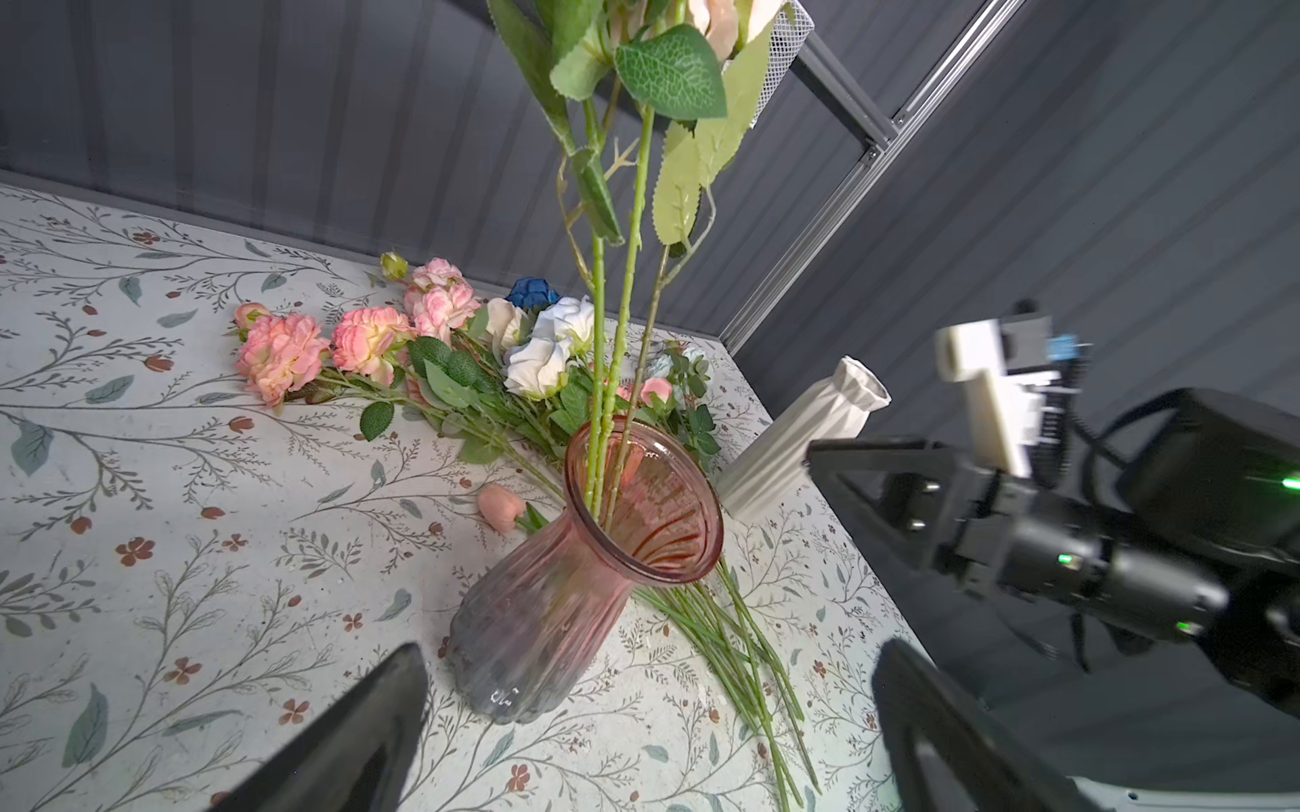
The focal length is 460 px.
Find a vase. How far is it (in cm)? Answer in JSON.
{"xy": [539, 613], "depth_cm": 26.4}
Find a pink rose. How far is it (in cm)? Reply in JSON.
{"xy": [282, 350], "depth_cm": 35.1}
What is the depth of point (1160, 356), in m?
0.56
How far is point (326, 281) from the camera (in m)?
0.50
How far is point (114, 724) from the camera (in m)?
0.23
